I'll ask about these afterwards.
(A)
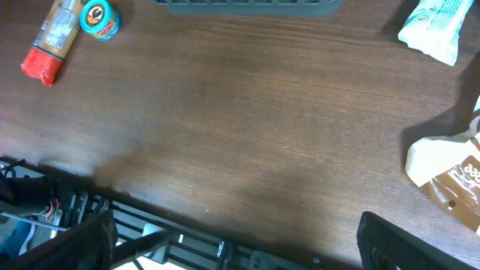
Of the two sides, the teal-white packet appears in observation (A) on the right.
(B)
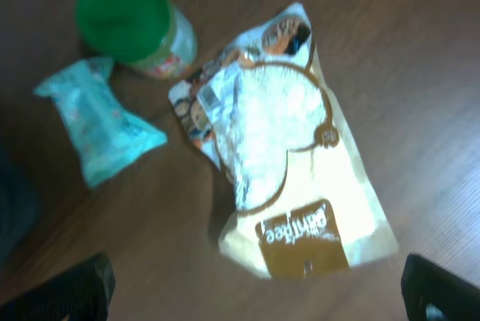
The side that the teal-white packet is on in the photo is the left.
